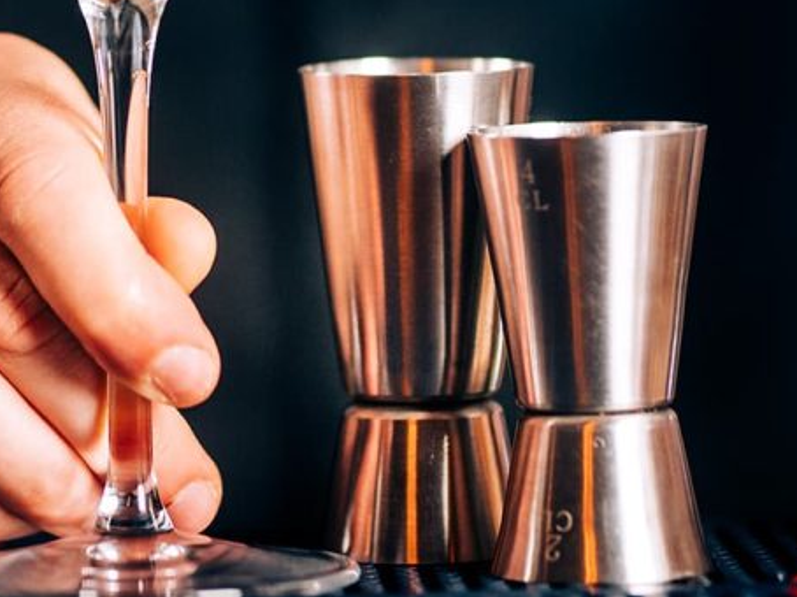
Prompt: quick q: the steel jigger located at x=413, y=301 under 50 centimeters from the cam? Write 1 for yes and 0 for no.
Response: 0

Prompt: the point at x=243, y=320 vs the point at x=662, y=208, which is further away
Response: the point at x=243, y=320

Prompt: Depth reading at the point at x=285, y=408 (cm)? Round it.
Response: 89 centimeters

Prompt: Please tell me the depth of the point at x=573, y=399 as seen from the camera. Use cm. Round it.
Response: 66 centimeters

